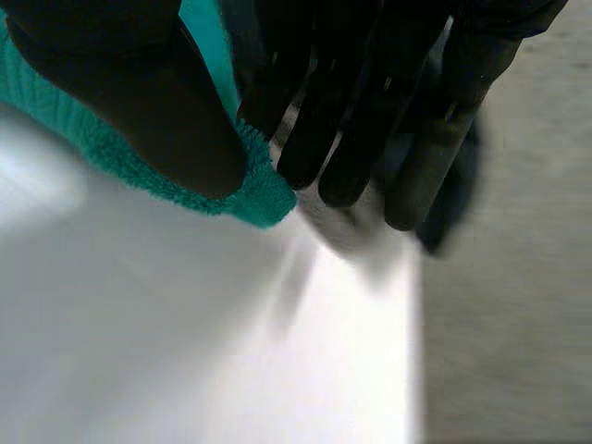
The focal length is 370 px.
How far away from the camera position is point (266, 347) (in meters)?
0.196

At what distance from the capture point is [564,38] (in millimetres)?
501

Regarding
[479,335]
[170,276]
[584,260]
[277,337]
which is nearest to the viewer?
[170,276]

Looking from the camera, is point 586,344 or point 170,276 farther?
point 586,344

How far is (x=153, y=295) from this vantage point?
0.157 metres

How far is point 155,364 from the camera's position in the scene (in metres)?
0.151

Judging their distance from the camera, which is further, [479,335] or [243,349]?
[479,335]

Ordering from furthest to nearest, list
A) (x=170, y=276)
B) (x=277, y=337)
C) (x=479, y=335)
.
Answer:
(x=479, y=335), (x=277, y=337), (x=170, y=276)

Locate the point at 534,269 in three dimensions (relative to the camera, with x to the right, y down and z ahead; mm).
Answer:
(463, 97, 693)

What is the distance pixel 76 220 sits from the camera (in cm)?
14.7

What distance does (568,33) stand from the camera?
1.631 feet

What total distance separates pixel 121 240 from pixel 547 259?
0.758 metres

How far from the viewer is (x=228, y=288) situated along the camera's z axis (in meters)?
0.188

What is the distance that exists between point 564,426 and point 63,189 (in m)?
1.181

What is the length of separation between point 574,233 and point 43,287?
2.546ft

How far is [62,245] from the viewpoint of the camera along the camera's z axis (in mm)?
139

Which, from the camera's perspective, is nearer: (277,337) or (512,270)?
(277,337)

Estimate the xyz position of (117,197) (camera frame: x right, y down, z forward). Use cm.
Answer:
(-8.0, -1.0, 16.5)

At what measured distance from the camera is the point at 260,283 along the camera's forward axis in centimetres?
20.4

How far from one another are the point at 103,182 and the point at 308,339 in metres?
0.142

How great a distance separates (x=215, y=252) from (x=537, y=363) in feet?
2.977

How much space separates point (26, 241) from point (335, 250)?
0.596ft

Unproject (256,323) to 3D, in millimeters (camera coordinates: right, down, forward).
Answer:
(-19, 56, 195)
